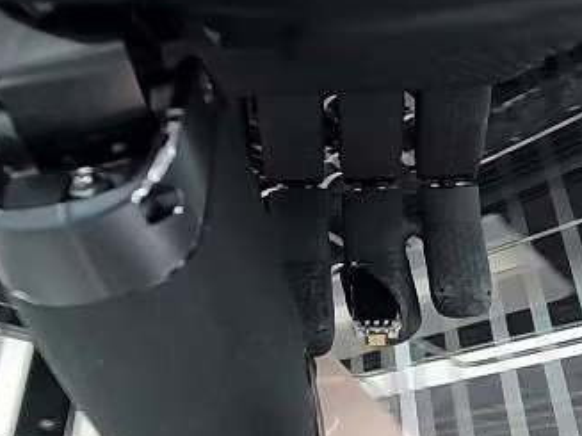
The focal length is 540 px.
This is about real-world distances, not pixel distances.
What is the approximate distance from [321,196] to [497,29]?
0.09m

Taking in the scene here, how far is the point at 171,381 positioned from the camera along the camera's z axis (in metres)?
0.07

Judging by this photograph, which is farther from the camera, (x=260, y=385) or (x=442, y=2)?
(x=260, y=385)

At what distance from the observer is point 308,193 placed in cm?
14.1

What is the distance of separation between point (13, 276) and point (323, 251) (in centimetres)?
9.3

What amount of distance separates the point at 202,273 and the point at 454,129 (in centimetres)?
8.8

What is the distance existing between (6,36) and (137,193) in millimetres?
21

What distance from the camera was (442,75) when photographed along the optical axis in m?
0.08

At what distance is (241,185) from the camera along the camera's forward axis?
68 millimetres

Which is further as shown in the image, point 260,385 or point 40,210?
point 260,385

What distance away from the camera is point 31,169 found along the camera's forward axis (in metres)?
0.06

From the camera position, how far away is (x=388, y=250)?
14.6 centimetres

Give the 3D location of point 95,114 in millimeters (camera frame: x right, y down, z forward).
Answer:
(-21, -11, 59)

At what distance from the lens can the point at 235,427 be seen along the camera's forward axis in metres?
0.07

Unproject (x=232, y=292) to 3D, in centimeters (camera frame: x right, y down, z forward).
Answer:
(-0.7, 0.9, 6.5)

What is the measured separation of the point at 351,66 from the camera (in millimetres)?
72

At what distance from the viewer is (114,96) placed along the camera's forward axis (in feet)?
0.19

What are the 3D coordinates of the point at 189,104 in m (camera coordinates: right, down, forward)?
(-0.011, -0.013, 0.061)

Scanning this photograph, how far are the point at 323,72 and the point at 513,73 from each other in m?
0.03

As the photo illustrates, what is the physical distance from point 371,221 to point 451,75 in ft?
0.24
